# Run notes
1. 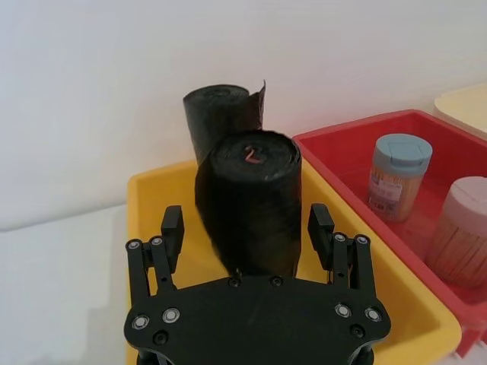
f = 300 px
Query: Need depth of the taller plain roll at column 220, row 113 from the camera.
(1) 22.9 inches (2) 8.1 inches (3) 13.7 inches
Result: 2
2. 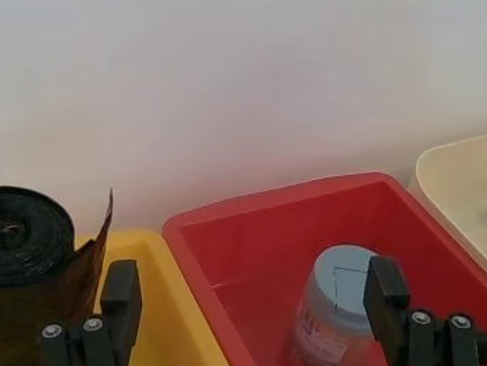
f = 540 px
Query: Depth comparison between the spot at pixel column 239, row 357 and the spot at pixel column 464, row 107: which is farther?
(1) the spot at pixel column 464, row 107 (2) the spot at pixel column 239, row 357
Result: 1
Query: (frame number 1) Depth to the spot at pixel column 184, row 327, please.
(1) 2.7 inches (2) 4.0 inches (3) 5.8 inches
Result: 2
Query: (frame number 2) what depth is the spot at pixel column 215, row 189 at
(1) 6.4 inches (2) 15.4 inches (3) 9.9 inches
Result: 2
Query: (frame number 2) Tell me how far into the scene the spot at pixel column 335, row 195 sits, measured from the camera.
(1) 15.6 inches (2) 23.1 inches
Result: 1
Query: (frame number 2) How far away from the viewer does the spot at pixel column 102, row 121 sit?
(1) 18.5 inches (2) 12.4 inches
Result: 2
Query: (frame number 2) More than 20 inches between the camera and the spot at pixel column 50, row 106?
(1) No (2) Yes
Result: 1
